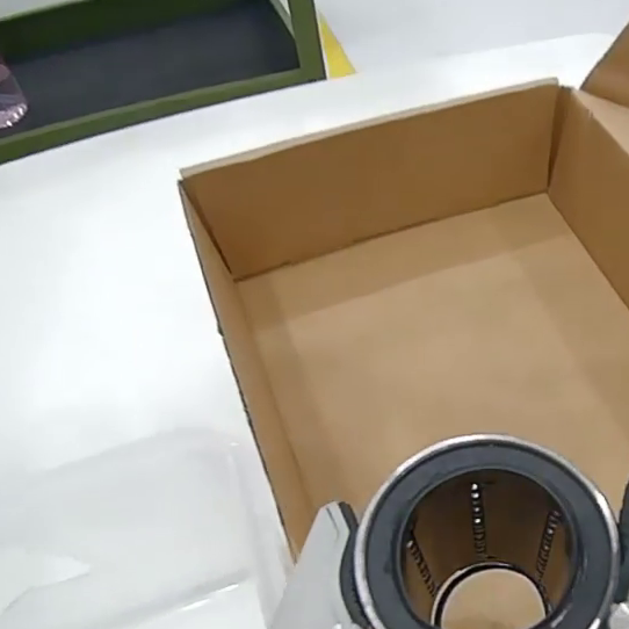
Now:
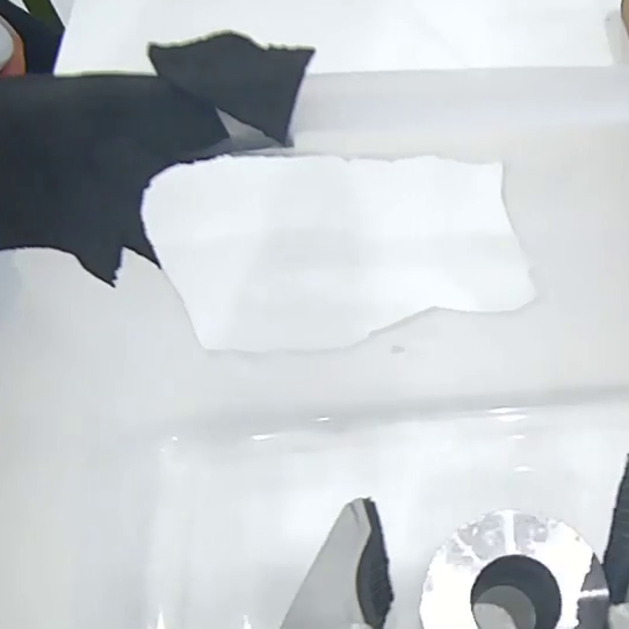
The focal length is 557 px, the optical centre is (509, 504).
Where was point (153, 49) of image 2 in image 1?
out of view
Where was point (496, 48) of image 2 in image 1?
[137, 332]
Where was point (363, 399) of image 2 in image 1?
out of view
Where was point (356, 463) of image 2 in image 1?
out of view
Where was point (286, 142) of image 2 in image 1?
out of view
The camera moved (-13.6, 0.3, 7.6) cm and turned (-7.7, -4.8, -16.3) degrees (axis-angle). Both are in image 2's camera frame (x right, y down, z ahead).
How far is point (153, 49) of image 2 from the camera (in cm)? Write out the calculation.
Same point in image 1: out of view, so can't triangulate
Depth ≈ 7.7 cm
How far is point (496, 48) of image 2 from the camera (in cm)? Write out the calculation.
Same point in image 1: (137, 332)
Lens distortion: too large to triangulate
Depth ≈ 22.2 cm
